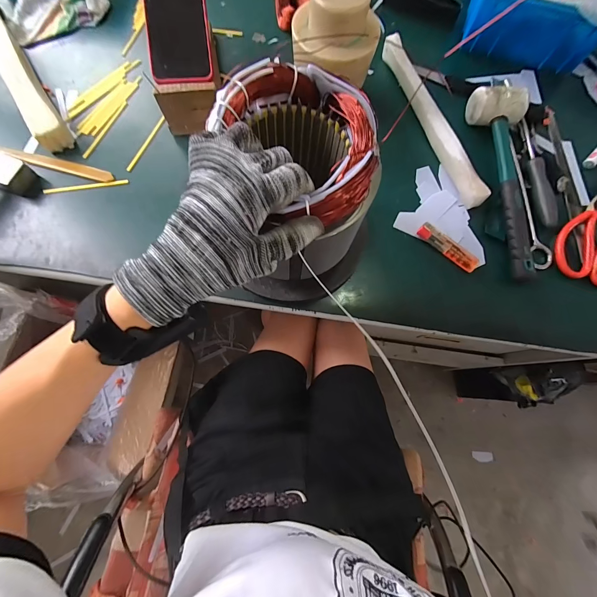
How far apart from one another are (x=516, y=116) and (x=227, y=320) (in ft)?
3.059

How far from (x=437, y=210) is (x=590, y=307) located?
0.762ft

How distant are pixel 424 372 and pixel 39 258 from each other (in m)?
1.077

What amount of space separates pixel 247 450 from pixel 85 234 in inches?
14.61

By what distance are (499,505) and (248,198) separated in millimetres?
1283

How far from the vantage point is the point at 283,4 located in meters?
0.484

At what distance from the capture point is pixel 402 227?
0.403m

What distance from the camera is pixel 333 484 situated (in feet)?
1.315

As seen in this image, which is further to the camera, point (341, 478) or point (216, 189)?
point (341, 478)

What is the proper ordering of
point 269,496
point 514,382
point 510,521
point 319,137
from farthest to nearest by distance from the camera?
point 510,521 > point 514,382 > point 269,496 > point 319,137

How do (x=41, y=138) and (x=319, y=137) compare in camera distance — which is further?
(x=41, y=138)

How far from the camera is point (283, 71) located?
0.801ft

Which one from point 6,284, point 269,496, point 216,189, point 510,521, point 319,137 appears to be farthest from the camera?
point 510,521

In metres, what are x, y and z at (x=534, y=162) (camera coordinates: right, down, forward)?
(0.330, -0.191, 0.416)

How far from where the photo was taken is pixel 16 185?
39.1 centimetres

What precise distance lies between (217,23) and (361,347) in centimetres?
61.5

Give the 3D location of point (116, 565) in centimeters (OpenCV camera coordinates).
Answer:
(-30.3, 44.4, 49.3)

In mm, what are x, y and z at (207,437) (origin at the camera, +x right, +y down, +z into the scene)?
(-139, 213, 454)

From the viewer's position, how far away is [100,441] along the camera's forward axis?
81.1cm

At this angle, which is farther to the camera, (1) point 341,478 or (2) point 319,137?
(1) point 341,478

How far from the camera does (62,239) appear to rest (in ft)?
1.271

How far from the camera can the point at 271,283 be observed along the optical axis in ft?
1.214

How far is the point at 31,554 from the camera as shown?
17.6 centimetres
